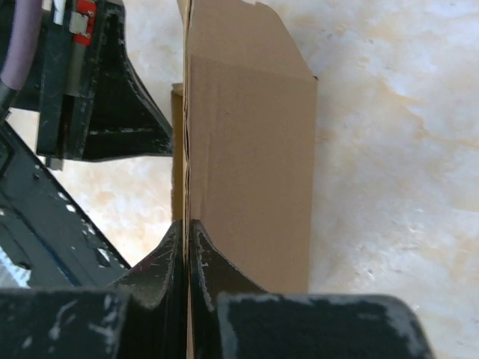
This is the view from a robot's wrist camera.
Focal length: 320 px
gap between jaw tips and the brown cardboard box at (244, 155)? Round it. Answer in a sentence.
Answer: That's about 5 cm.
